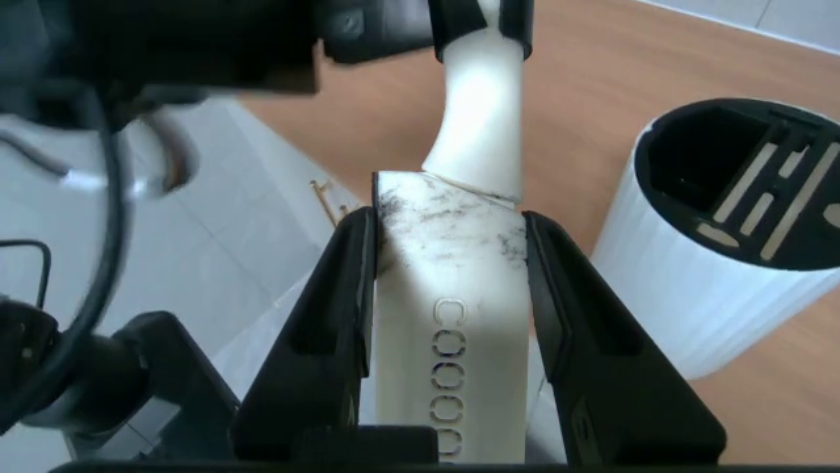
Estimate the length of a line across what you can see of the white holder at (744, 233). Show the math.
Physical size ~ 15.6 cm
Endpoints: (661, 116), (798, 310)
Size in the image = sqrt((798 - 661)**2 + (310 - 116)**2) = 237 px
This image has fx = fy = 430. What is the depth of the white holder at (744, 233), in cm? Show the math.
Depth = focal length * physical size / size in the image = 430 * 15.6 / 237 = 28.3 cm
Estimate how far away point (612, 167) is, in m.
0.572
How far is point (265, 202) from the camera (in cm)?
116.2
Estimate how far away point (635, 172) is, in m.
0.295
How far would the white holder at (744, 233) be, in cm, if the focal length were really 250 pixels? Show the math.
Depth = focal length * physical size / size in the image = 250 * 15.6 / 237 = 16.5 cm
